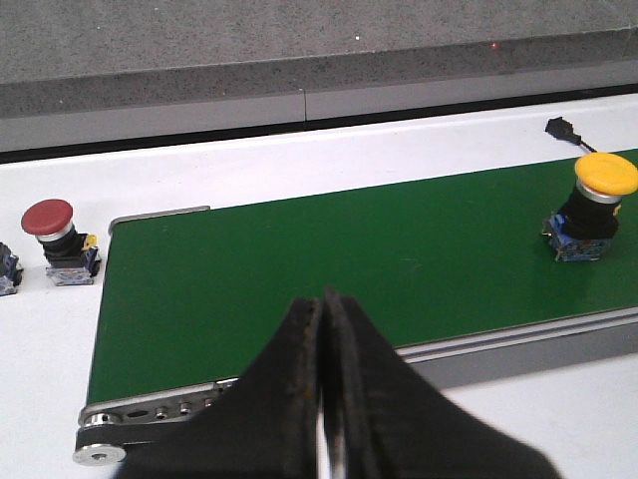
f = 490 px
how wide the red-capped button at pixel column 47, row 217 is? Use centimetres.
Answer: About 3.7 cm
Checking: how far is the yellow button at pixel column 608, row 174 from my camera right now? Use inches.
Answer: About 12.6 in
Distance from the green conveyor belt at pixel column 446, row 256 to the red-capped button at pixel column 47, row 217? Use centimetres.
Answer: About 31.0 cm
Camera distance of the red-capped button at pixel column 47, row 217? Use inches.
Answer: About 15.3 in
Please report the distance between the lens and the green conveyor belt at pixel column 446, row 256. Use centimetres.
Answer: About 36.0 cm
